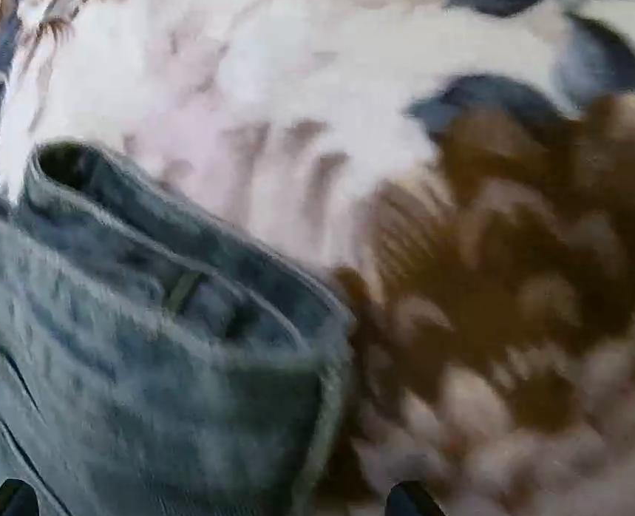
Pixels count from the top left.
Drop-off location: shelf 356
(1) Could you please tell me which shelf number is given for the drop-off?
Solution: Shelf 356
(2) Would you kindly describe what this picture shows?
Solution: A blue-grey denim garment lies on a soft fabric with a brown, cream and pink floral pattern, with dark gripper tips just visible at the bottom edge.
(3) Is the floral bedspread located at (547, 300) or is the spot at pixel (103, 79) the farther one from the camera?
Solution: The spot at pixel (103, 79)
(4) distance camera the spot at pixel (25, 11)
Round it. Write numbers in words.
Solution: Twenty-seven centimetres
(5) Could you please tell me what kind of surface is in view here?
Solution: A soft, floral-patterned fabric
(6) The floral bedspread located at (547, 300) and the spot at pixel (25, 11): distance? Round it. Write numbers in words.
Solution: Thirty-eight centimetres
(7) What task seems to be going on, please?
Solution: Possibly handling or folding clothing
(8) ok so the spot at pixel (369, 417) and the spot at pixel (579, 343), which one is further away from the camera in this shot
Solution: The spot at pixel (369, 417)
